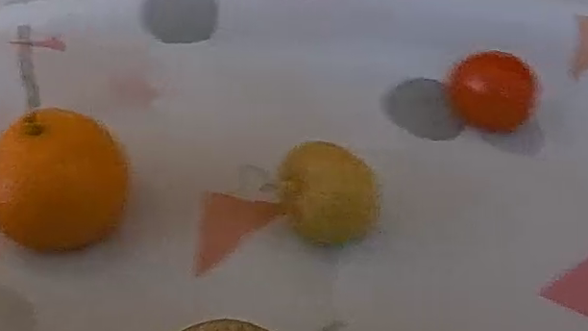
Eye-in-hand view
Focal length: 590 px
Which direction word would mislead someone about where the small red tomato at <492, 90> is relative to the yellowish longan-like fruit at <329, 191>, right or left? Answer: left
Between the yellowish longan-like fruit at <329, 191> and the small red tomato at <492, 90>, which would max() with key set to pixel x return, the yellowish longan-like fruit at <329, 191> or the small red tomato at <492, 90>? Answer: the small red tomato
